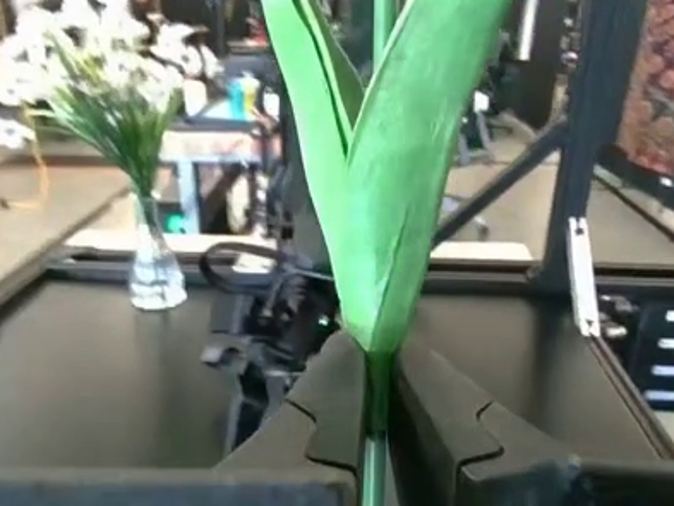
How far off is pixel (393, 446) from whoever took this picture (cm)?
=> I'd say 8.7 cm.
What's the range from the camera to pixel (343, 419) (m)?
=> Depth: 0.068 m.
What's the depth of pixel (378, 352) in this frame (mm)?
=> Around 93 mm.
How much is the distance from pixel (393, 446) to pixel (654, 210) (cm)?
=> 386.4 cm
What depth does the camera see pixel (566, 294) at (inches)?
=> Roughly 30.0 in from the viewpoint.
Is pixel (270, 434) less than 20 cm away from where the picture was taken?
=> yes
